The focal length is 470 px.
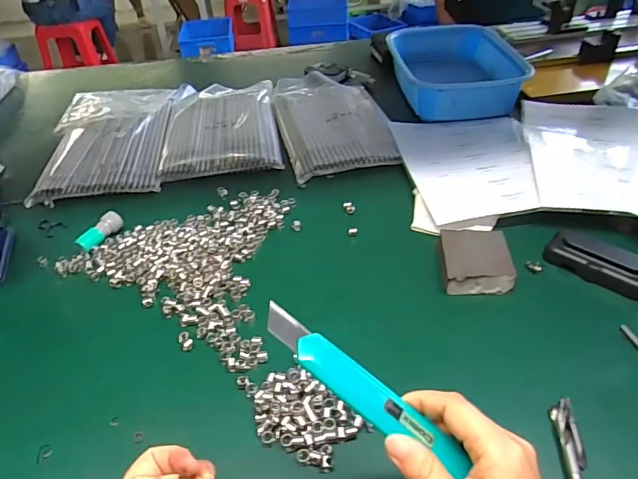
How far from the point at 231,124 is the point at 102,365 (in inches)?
18.78

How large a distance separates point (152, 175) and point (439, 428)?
0.573 metres

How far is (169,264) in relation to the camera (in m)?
0.549

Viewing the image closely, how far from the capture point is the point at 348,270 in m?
0.545

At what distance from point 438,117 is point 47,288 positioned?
63.4 centimetres

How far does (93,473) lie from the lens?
37.2 centimetres

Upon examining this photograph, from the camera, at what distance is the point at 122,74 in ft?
3.544

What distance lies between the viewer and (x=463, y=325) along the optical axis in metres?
0.483

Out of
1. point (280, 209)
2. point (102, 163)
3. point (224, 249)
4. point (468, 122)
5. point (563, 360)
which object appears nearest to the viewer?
point (563, 360)

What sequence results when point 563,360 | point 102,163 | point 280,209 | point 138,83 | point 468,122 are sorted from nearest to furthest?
point 563,360
point 280,209
point 102,163
point 468,122
point 138,83

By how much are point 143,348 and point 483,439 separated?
1.103 feet

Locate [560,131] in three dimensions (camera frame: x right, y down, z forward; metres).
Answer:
(0.387, -0.174, 0.755)

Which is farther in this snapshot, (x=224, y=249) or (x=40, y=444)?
(x=224, y=249)

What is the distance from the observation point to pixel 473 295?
1.639ft

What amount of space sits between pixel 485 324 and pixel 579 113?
1.583 feet

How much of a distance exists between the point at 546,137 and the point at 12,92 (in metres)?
1.113

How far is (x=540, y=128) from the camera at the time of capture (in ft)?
2.494

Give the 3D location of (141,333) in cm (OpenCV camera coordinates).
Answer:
(-18.0, 9.6, 47.8)

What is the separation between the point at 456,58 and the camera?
1.028 m

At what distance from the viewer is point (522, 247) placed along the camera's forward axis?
0.548 meters

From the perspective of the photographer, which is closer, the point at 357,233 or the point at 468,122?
the point at 357,233

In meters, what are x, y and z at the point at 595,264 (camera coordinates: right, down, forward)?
(0.294, 0.027, 0.500)

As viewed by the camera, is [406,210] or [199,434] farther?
[406,210]
